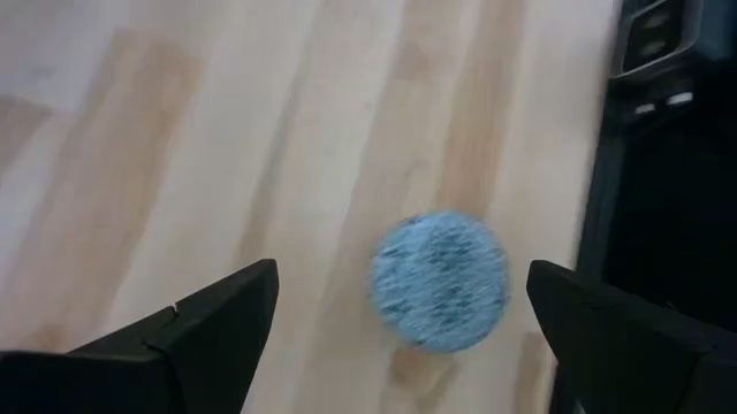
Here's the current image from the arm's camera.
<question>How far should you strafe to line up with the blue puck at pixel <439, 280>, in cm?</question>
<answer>right 1.8 cm</answer>
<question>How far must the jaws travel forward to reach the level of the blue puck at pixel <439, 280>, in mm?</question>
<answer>41 mm</answer>
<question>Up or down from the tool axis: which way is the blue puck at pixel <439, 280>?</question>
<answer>down</answer>
